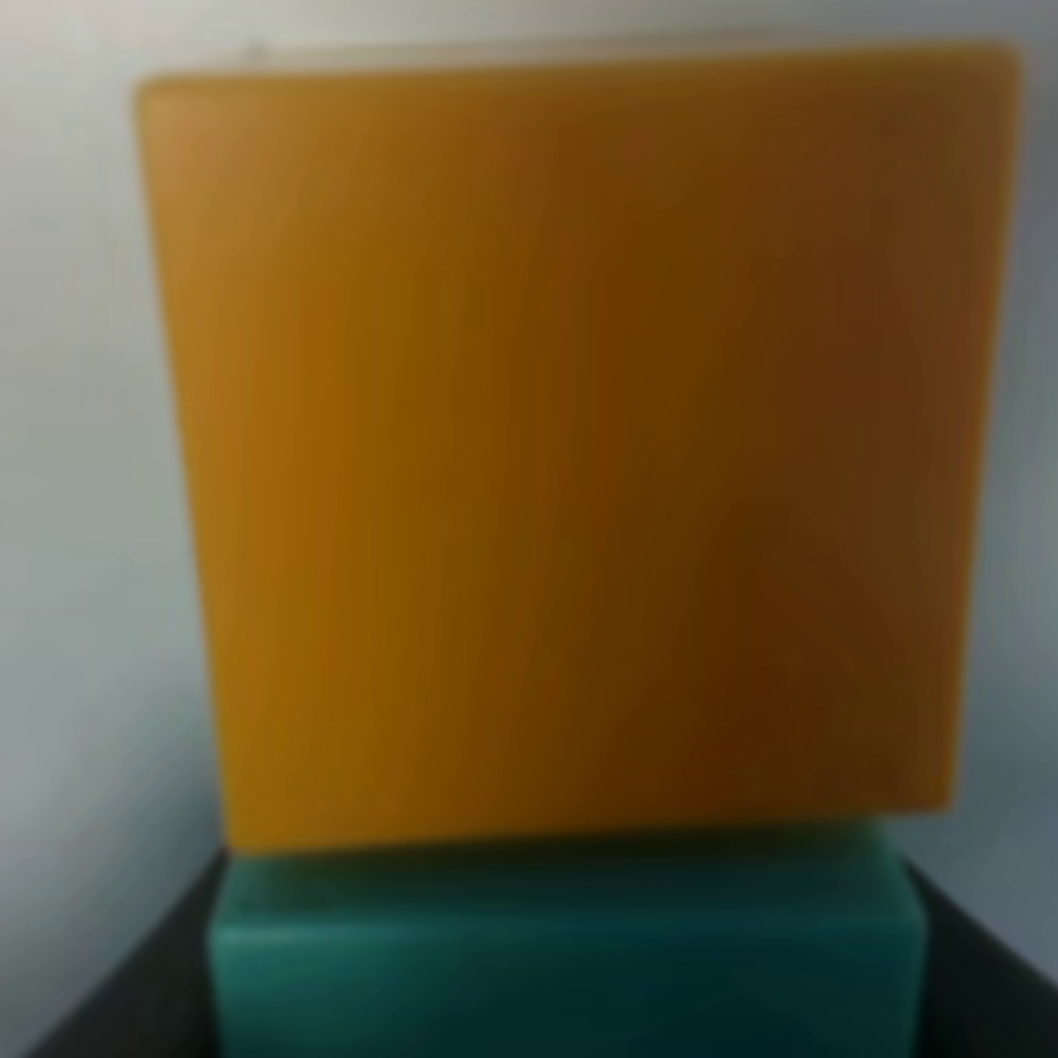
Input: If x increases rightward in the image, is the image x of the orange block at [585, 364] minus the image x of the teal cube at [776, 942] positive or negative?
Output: Negative.
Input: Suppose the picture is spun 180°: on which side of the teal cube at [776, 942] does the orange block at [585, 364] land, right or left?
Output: Right.
